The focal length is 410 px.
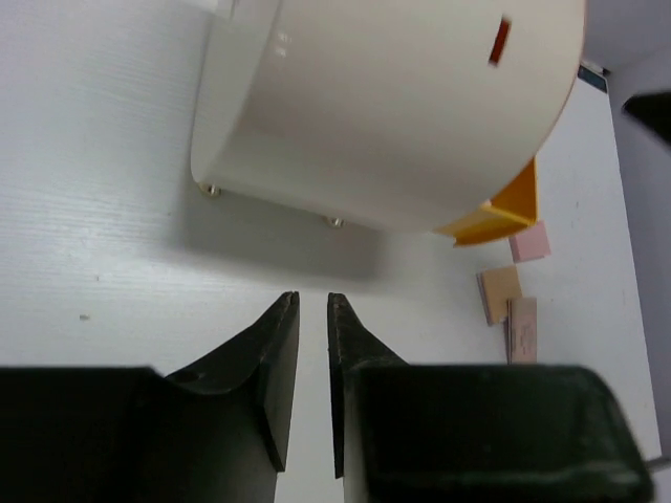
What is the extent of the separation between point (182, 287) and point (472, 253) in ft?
1.16

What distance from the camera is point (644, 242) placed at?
29.84 inches

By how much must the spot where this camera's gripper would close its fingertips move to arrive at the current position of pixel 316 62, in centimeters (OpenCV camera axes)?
(0.0, -10.0, 2.8)

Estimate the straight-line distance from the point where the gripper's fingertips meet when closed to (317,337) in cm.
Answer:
25.1

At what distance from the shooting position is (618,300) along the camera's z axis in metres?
0.68

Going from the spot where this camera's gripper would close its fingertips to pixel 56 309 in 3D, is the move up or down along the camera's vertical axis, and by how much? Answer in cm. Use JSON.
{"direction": "down", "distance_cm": 2.2}

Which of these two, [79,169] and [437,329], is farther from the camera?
[437,329]

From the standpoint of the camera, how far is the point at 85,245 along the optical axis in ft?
1.01

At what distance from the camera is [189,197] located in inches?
13.92

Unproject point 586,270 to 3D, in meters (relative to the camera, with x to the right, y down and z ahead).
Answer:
(0.412, 0.024, 0.649)

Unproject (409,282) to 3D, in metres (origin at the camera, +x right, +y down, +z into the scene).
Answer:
(0.091, 0.030, 0.460)

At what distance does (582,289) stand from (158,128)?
63.1 cm

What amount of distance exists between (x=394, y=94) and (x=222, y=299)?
23.1 cm

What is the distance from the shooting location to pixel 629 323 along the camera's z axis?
68.9 cm

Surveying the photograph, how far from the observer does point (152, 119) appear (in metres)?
0.35

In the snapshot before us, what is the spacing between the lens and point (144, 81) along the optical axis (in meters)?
0.35

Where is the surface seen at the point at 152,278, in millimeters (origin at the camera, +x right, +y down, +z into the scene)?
(-140, 18, 329)

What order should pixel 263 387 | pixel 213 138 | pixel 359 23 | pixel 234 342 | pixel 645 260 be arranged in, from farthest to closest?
pixel 645 260 > pixel 213 138 > pixel 359 23 > pixel 234 342 > pixel 263 387

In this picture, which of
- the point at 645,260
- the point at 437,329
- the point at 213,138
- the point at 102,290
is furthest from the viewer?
the point at 645,260

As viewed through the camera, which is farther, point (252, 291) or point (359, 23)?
point (252, 291)

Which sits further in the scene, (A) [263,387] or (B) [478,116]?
(B) [478,116]

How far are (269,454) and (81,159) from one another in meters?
0.32

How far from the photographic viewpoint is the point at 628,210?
785 mm

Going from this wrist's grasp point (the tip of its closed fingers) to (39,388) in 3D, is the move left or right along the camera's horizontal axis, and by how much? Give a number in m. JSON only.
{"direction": "left", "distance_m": 0.018}

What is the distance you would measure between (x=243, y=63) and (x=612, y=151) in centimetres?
81.0

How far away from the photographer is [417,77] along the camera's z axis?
193 mm

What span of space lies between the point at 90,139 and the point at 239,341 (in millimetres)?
302
